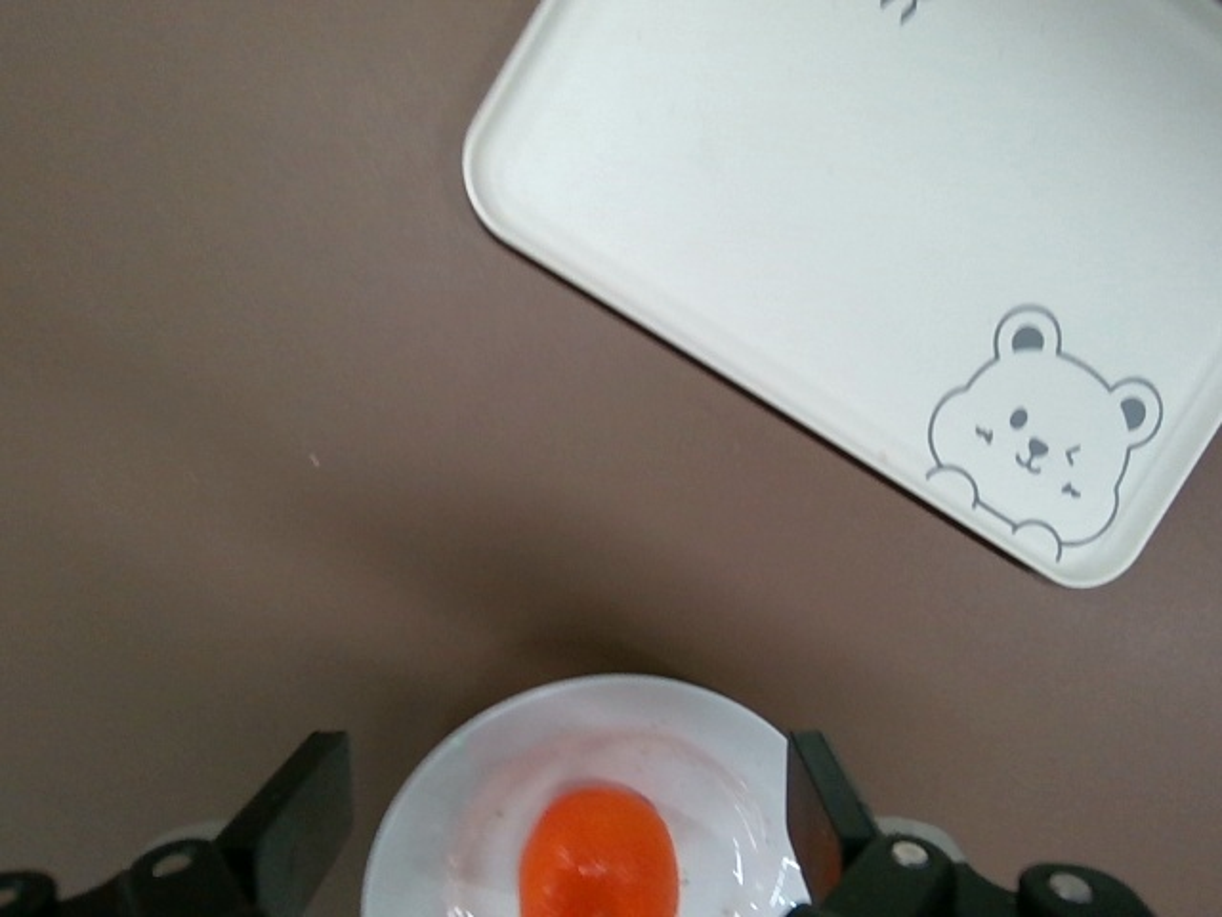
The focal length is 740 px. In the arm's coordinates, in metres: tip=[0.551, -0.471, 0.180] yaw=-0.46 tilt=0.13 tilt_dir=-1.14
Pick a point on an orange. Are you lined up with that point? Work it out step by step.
Orange: pixel (600, 851)
Where the gripper would land: (555, 529)
Offset right in the picture ~ 0.015 m
Offset up in the picture ~ -0.136 m
Picture right, in the arm's axes = (cos(yaw), sin(yaw)) = (cos(-0.46), sin(-0.46)) = (0.896, -0.444)
Picture up, in the arm's axes = (-sin(yaw), cos(yaw)) = (0.444, 0.896)
Move = offset right * picture right + offset up * picture up = 0.015 * (0.896, -0.444) + (-0.136) * (0.444, 0.896) = (-0.047, -0.129) m
New position = tip + move = (0.551, -0.471) + (-0.047, -0.129) = (0.504, -0.600) m
Distance to move = sqrt((-0.047)**2 + (-0.129)**2) = 0.137 m
Lined up (within 0.02 m)? 0.137 >= 0.02, so no
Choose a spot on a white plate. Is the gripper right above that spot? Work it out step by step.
White plate: pixel (659, 736)
Where the gripper would land: (555, 529)
Offset right in the picture ~ 0.047 m
Offset up in the picture ~ -0.099 m
Picture right, in the arm's axes = (cos(yaw), sin(yaw)) = (cos(-0.46), sin(-0.46)) = (0.896, -0.444)
Picture up, in the arm's axes = (-sin(yaw), cos(yaw)) = (0.444, 0.896)
Move = offset right * picture right + offset up * picture up = 0.047 * (0.896, -0.444) + (-0.099) * (0.444, 0.896) = (-0.002, -0.110) m
New position = tip + move = (0.551, -0.471) + (-0.002, -0.110) = (0.549, -0.581) m
Distance to move = sqrt((-0.002)**2 + (-0.110)**2) = 0.110 m
Lined up (within 0.02 m)? 0.110 >= 0.02, so no
